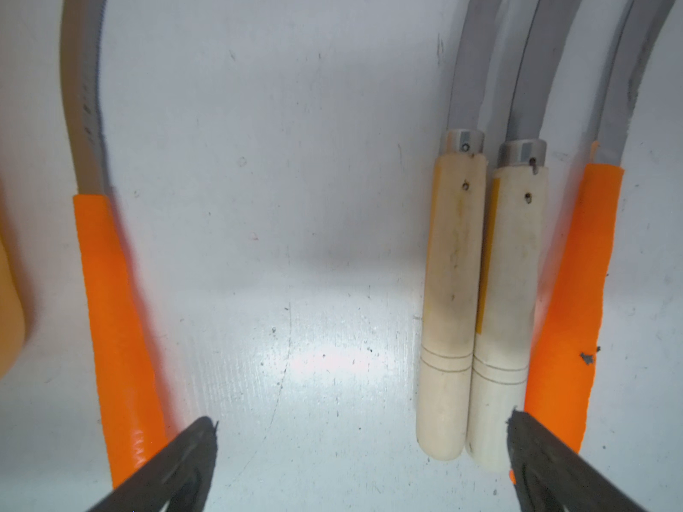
Operator: Tell me how much farther the gripper must advance to line up with the lone orange-handled sickle located at <112, 309>. In m, please. Tell me briefly.
Robot: Close to 0.050 meters.
Operator: left or right to line up w/ the lone orange-handled sickle located at <112, 309>? Tell me briefly.
Robot: Should be left.
